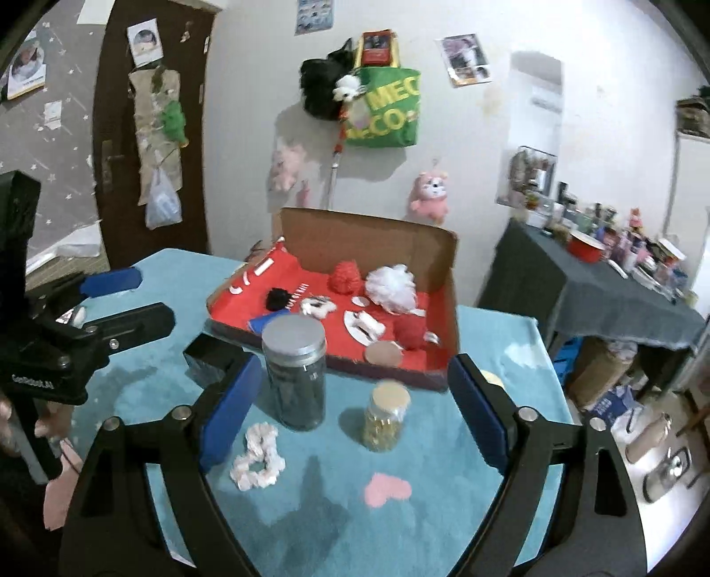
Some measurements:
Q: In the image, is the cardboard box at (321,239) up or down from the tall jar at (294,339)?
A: Up.
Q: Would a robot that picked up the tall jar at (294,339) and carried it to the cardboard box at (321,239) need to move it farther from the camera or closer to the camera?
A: Farther.
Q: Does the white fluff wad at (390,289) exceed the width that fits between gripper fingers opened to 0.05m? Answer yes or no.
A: Yes.
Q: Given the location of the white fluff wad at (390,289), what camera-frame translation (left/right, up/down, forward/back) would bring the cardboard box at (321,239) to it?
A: 0.127m to the right / 0.101m down / 0.094m back.
